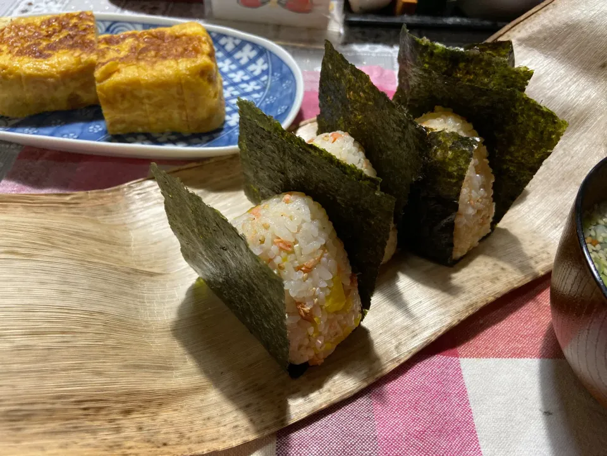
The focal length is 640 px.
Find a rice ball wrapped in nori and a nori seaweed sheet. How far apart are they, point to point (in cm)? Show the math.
Rice ball wrapped in nori: at (306, 272), depth ~ 25.5 cm
Nori seaweed sheet: at (320, 183), depth ~ 26.6 cm
Difference across the image ~ 3.7 cm
Depth difference = 26.6 - 25.5 = 1.1 cm
Distance = sqrt(difference across the image**2 + depth difference**2) = sqrt(3.7**2 + 1.1**2) = 3.9 cm
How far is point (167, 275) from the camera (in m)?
0.313
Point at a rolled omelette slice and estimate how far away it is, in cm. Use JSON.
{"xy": [159, 80], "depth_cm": 36.5}
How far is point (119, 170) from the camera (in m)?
0.373
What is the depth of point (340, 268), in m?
0.268
